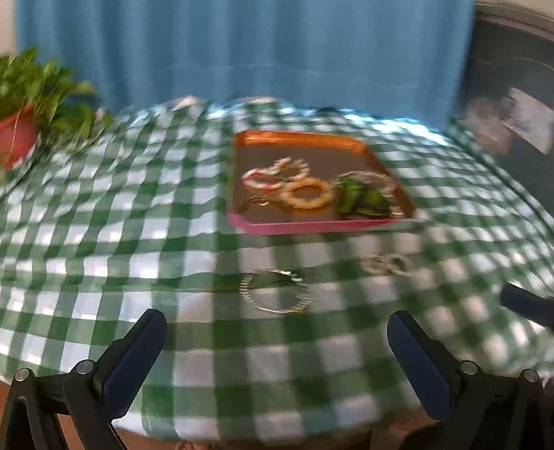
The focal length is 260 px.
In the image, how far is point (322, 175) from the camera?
402 millimetres

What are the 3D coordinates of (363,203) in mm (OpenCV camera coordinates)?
(104, -26, 302)

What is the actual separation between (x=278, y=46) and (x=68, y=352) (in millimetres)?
689

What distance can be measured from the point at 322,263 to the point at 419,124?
673 millimetres

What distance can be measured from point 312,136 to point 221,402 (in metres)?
0.452

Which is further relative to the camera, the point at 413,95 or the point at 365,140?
the point at 413,95

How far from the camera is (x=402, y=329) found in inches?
3.82

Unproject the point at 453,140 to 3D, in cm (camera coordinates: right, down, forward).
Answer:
(52.7, -25.9, 62.3)

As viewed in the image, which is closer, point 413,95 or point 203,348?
point 203,348

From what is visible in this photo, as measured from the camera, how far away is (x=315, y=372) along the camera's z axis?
0.182 m

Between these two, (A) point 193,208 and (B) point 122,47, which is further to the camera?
(B) point 122,47

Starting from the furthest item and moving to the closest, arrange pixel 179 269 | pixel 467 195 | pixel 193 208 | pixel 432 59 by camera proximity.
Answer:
pixel 432 59
pixel 467 195
pixel 193 208
pixel 179 269

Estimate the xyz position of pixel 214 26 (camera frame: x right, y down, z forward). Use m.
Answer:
(-0.139, -0.446, 0.451)

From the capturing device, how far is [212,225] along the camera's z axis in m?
0.291

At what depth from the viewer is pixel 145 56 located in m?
0.462

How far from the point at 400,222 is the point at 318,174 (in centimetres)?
15.3

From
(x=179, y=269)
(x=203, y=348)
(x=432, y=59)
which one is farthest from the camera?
(x=432, y=59)

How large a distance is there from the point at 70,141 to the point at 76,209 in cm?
31.9

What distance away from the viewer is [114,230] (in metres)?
0.275

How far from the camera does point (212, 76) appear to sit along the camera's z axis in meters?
0.537

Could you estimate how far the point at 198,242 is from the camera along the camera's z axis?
0.271 meters

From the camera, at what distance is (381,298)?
0.236 metres

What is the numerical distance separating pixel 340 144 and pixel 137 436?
531mm
